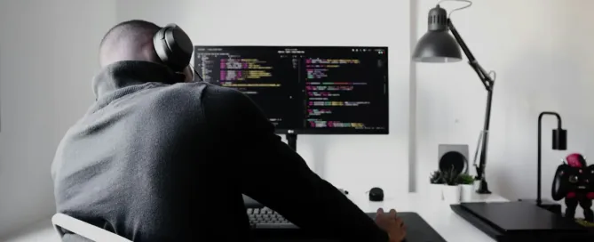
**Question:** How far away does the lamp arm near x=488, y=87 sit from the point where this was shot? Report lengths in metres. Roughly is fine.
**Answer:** 2.27

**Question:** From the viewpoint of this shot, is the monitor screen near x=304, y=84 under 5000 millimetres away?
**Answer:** yes

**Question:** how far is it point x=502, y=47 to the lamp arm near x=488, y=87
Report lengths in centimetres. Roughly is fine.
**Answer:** 25

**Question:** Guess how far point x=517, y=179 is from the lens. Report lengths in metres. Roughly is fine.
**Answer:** 2.47

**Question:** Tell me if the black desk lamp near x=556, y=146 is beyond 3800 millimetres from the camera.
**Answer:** no

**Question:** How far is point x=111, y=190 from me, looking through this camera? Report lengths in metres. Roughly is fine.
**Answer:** 1.35

